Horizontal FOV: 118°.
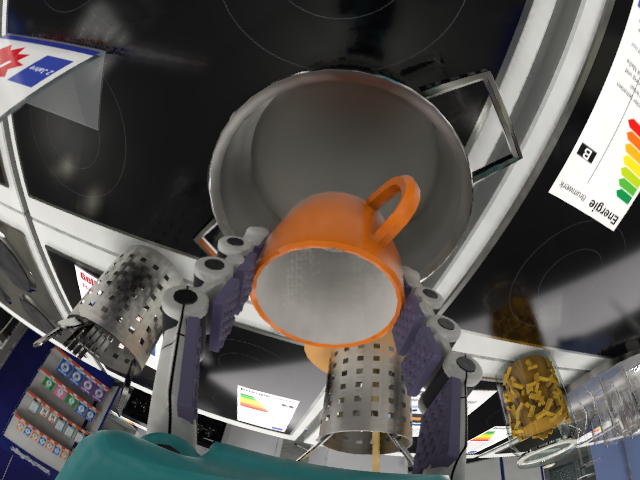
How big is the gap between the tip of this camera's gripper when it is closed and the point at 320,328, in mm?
34

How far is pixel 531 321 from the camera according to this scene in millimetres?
357

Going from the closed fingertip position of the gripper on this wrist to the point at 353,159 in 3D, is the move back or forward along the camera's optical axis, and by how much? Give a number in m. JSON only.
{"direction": "forward", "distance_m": 0.109}

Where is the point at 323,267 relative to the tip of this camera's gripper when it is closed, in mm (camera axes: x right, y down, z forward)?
(-2, -3, 46)

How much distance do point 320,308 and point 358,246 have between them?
0.071 m

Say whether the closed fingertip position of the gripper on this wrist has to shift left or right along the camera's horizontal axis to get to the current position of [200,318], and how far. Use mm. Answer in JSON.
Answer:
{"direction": "left", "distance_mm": 40}

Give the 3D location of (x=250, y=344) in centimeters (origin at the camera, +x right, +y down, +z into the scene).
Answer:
(-10.9, 16.4, 46.1)

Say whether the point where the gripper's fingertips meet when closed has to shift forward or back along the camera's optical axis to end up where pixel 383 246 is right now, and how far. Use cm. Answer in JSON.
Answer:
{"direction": "back", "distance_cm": 2.2}

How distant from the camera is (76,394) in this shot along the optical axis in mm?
3107

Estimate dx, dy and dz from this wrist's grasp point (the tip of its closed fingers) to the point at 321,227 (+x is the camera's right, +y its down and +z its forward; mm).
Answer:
(-4, -25, -24)

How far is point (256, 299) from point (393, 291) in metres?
0.067

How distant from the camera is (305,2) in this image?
18.7 cm

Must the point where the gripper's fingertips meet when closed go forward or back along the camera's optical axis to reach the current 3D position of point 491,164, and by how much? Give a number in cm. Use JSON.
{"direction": "forward", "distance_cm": 3.6}

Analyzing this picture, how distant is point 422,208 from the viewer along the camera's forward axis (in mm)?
273

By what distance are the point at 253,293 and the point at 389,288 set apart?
6.9 centimetres

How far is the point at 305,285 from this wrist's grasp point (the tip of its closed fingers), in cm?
3.8

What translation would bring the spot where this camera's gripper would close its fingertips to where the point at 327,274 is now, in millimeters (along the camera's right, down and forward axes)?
(0, 2, 45)

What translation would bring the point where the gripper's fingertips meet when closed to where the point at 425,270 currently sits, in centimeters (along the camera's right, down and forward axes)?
(7.5, 0.3, 7.7)

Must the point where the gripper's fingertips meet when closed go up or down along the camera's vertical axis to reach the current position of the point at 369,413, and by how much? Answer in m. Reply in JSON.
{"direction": "down", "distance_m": 0.164}

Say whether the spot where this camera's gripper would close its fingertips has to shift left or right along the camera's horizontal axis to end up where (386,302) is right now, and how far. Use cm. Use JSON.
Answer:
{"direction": "right", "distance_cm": 3.0}
